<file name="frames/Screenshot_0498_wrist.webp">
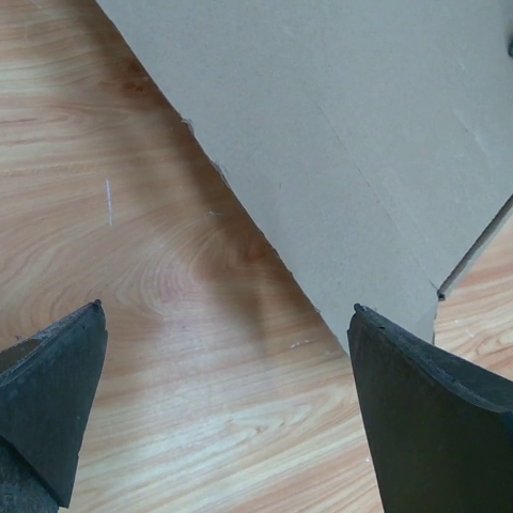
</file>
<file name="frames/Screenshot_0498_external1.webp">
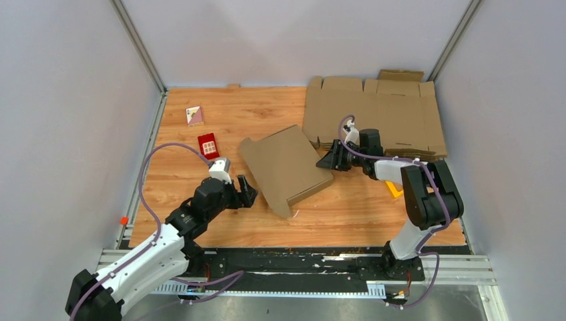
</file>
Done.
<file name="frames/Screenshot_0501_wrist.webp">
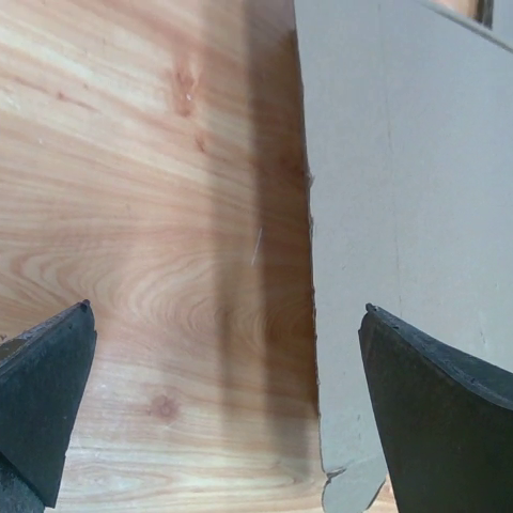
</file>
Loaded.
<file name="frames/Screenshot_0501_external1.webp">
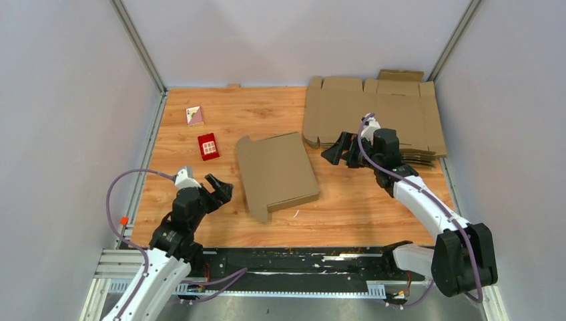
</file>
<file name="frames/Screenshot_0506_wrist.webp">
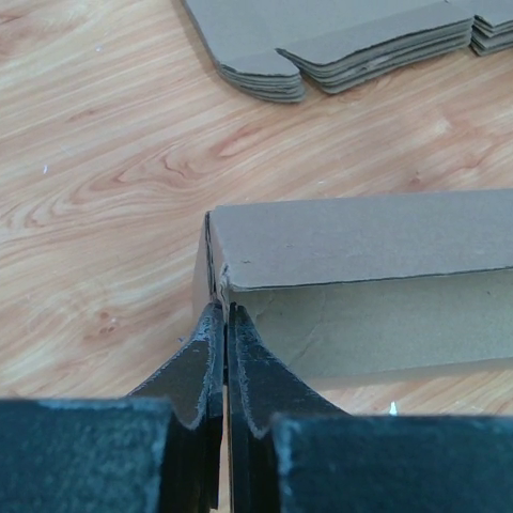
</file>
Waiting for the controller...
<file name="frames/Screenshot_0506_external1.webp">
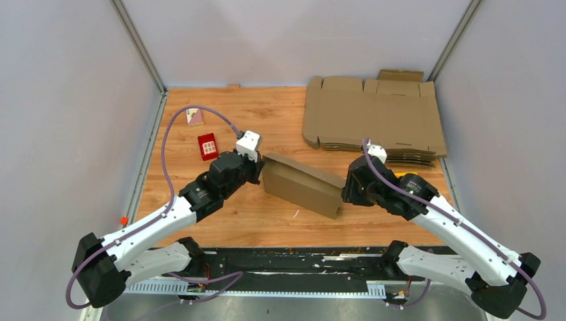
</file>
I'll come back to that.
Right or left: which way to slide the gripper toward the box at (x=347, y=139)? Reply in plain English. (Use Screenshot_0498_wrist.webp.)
My answer: right.

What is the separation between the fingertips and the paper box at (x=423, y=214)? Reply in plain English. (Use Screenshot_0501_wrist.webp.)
About 16 cm from the paper box at (x=423, y=214).

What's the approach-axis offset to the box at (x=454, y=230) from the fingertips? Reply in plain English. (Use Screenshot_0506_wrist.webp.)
About 3 cm, forward only.

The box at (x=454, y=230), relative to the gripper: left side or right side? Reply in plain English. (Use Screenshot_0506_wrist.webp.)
From what I can see, right.

